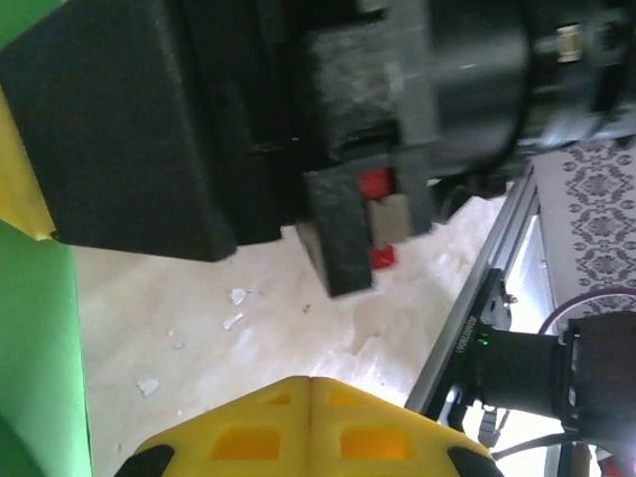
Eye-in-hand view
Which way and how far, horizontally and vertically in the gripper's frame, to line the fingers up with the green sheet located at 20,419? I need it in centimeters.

left by 7.6 centimeters / down by 2.1 centimeters

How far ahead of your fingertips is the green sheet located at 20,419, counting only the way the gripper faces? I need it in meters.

0.013 meters

